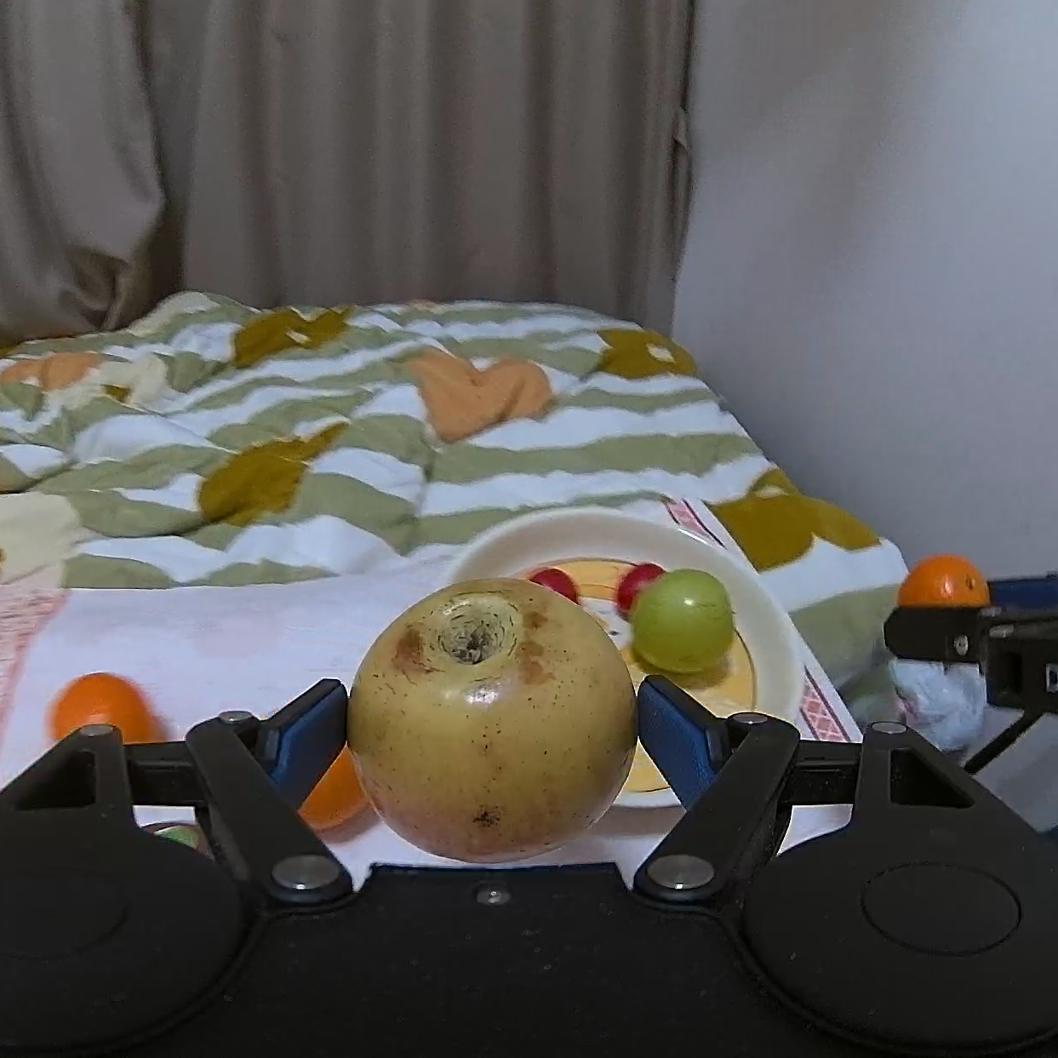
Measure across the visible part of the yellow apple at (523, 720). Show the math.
True span ~ 6.3 cm
Edge pixels: (348, 720), (636, 720)
Span in the image = 636 - 348 = 288 px
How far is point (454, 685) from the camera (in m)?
0.124
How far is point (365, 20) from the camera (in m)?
0.923
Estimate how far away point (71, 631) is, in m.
0.334
